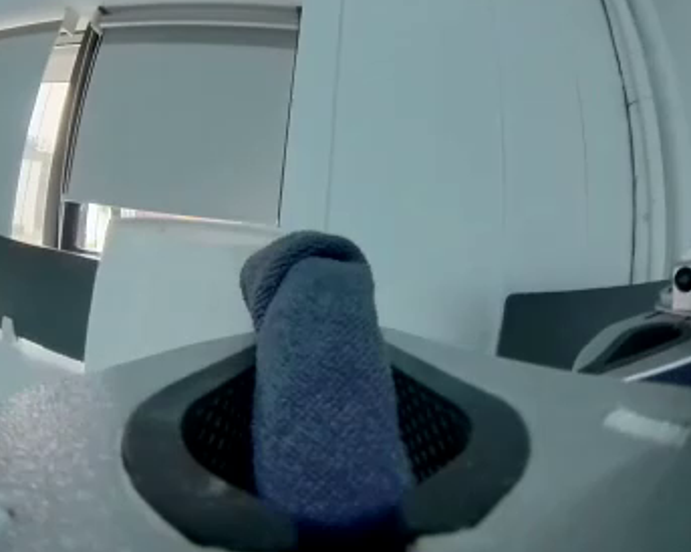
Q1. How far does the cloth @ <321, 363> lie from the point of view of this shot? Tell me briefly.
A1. Close to 0.072 meters.

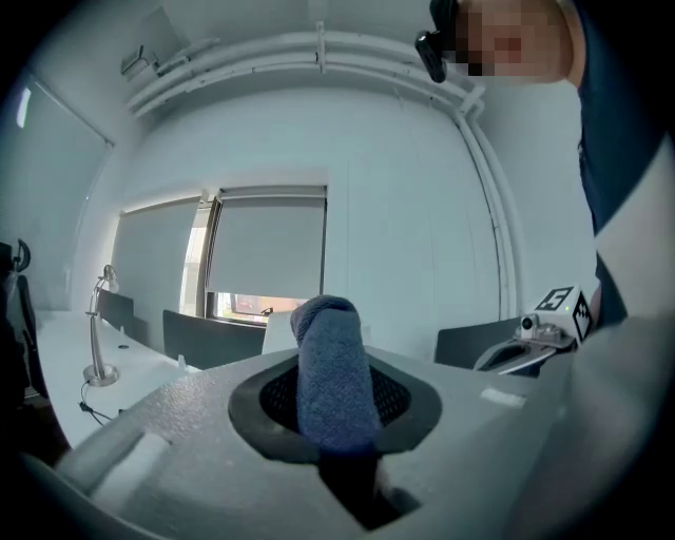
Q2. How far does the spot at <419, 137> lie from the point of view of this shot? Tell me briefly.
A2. Close to 0.826 meters.

